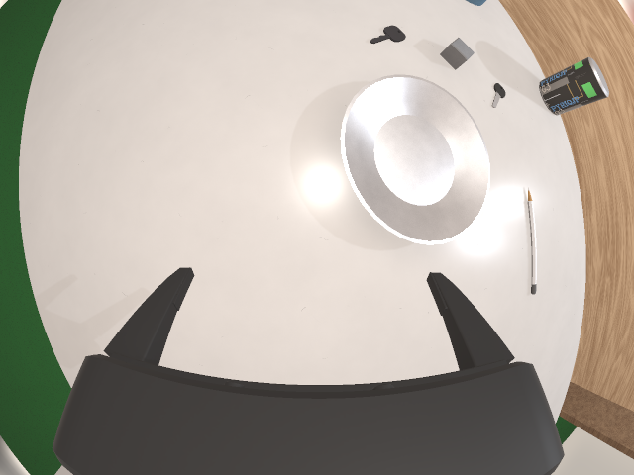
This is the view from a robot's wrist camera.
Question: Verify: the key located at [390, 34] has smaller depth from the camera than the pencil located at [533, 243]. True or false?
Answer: True.

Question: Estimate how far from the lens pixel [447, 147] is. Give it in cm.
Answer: 21.2 centimeters.

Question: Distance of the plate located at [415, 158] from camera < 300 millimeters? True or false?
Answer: True.

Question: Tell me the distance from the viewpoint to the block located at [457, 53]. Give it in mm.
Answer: 196 millimeters.

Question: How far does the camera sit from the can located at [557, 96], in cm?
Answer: 21.7 centimeters.

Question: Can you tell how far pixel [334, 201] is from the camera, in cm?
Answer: 20.1 centimeters.

